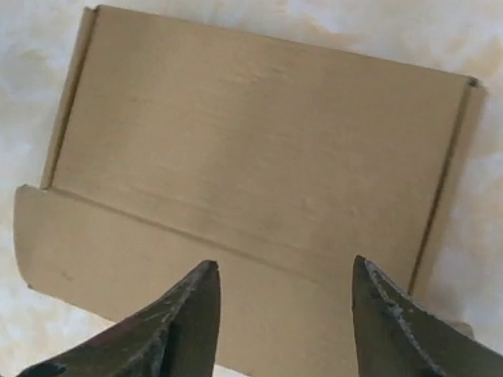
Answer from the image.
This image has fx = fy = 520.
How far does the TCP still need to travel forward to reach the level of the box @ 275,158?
around 6.9cm

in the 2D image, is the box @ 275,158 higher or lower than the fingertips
higher

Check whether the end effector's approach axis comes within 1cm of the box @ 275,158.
no

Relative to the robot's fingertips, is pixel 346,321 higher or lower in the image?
lower

